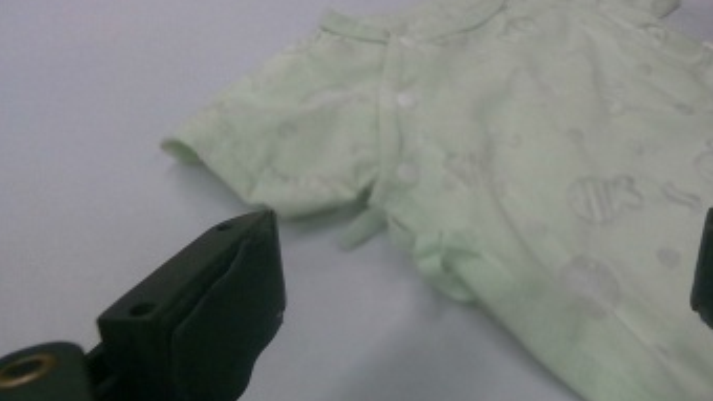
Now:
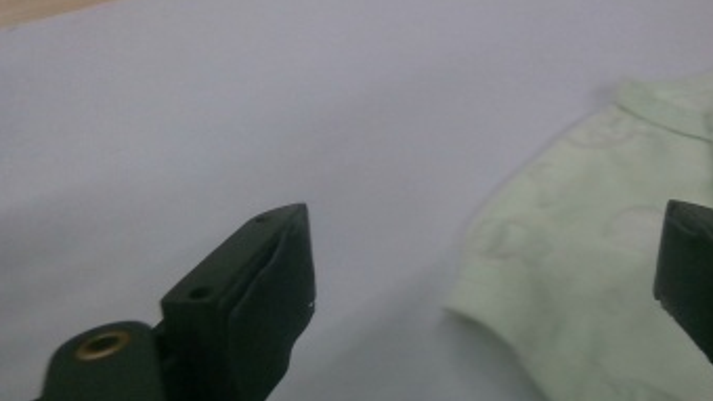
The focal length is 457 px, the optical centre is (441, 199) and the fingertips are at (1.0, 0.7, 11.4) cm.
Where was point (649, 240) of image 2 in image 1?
[329, 101]
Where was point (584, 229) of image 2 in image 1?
[283, 100]
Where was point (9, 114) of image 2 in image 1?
out of view
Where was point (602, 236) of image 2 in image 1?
[299, 104]
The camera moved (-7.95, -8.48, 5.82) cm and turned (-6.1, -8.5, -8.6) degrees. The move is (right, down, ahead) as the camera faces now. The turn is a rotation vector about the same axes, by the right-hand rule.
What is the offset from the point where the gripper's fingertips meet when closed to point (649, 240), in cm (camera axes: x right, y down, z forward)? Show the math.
Match in image 1: (329, 101)
Lens distortion: small
Without the rotation = (329, 101) rotated by (6.1, 8.5, 8.6) degrees = (416, 41)
Parallax in x = 416 - 649 = -233 px
Pixels from centre = 416 - 441 = -25 px
Depth = (focal length · move right - pixels from centre · move ahead) / parallax = (457 · (-7.95) - (-25) · 5.82) / (-233) = (-3633.15 - (-145.5)) / (-233) = -3487.65 / (-233) = 15.0 cm
Right of the camera = (x - centre x) · depth / focal length = (649 - 441) · 15.0 / 457 = 6.8 cm
Down from the camera = (y - centre y) · depth / focal length = (240 - 199) · 15.0 / 457 = 1.3 cm
Offset = (right, down, depth) - fingertips = (6.8, 1.3, 15.0) - (1.0, 0.7, 11.4) = (5.8, 0.6, 3.6) cm
Is that point where the fingertips would close? no
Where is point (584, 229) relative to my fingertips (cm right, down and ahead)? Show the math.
Match in image 1: (283, 100)
Lens distortion: small
Without the rotation = (283, 100) rotated by (6.1, 8.5, 8.6) degrees = (372, 35)
Parallax in x = 372 - 584 = -212 px
Pixels from centre = 372 - 441 = -69 px
Depth = (focal length · move right - pixels from centre · move ahead) / parallax = (457 · (-7.95) - (-69) · 5.82) / (-212) = (-3633.15 - (-401.58)) / (-212) = -3231.57 / (-212) = 15.2 cm
Right of the camera = (x - centre x) · depth / focal length = (584 - 441) · 15.2 / 457 = 4.8 cm
Down from the camera = (y - centre y) · depth / focal length = (229 - 199) · 15.2 / 457 = 1.0 cm
Offset = (right, down, depth) - fingertips = (4.8, 1.0, 15.2) - (1.0, 0.7, 11.4) = (3.8, 0.3, 3.8) cm
Is that point where the fingertips would close? no
